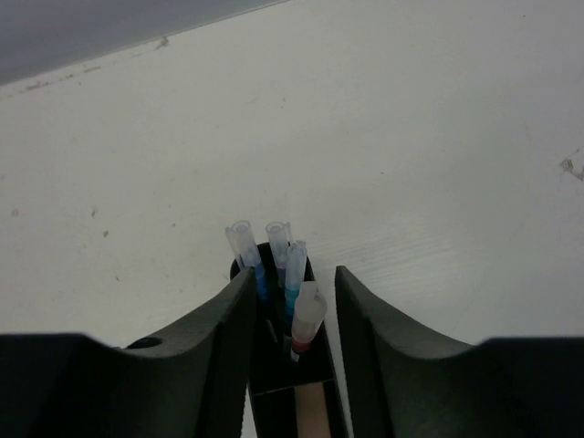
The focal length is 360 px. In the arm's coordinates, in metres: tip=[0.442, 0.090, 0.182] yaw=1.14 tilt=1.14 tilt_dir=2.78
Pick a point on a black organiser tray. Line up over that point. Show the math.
Black organiser tray: at (275, 376)
Spot straight below the gripper: (327, 294)
Offset right in the picture ≈ -0.026 m
Offset up in the picture ≈ -0.055 m
Picture right, in the arm's axes = (cos(yaw), sin(yaw)) = (cos(1.14), sin(1.14)) = (0.418, 0.909)
Picture up, in the arm's axes = (-sin(yaw), cos(yaw)) = (-0.909, 0.418)
Move = offset right · picture right + offset up · picture up = -0.026 · (0.418, 0.909) + (-0.055) · (-0.909, 0.418) = (0.039, -0.047) m
Goal = tip + move = (0.442, 0.090) + (0.039, -0.047) = (0.481, 0.043) m
Length of the move = √(0.039² + (-0.047)²) = 0.061 m
Lined up before moving (within 0.02 m)? 0.061 ≥ 0.02, so no
